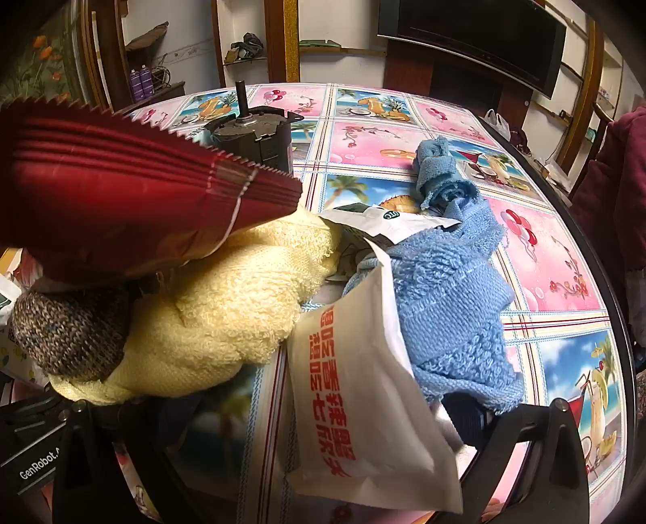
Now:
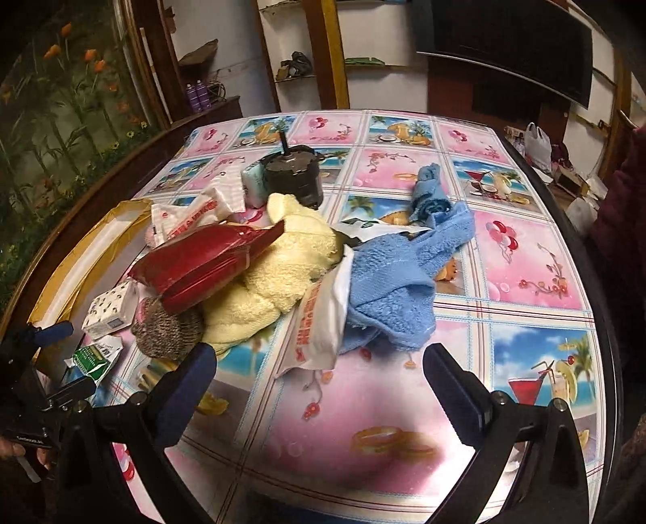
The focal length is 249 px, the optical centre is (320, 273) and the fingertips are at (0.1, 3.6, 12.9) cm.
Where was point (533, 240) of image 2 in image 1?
[546, 233]
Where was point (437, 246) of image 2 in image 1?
[486, 245]
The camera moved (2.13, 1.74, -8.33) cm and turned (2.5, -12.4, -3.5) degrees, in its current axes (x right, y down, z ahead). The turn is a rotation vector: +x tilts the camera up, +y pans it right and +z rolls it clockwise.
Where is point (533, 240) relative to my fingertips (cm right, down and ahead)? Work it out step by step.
Same point in image 1: (546, 233)
Lens distortion: too large to triangulate
Depth ~ 20.0 cm
Right of the camera ~ 23.8 cm
Down from the camera ~ -3.6 cm
From the fingertips = (right, down, depth) - fingertips = (23.8, -3.6, 20.0) - (0.1, 3.6, 12.9) = (23.7, -7.2, 7.1) cm
Between the fingers? no
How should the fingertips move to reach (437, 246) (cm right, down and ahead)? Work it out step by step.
Same point in image 1: (486, 245)
Lens distortion: large, but it has little effect on this depth
With the camera's turn undone = (486, 245) rotated by (-2.5, 12.4, 3.5) degrees = (579, 266)
Disparity in x = 579 - 437 = 142 px
Pixels from centre = 579 - 320 = 259 px
Depth = (focal length * move right - pixels from centre * move ahead) / disparity = (249 * 2.13 - 259 * (-8.33)) / 142 = (530.37 - (-2157.47)) / 142 = 2687.84 / 142 = 18.9 cm
Right of the camera ~ 9.7 cm
Down from the camera ~ -2.2 cm
From the fingertips = (right, down, depth) - fingertips = (9.7, -2.2, 18.9) - (0.1, 3.6, 12.9) = (9.6, -5.8, 6.0) cm
Between the fingers? no
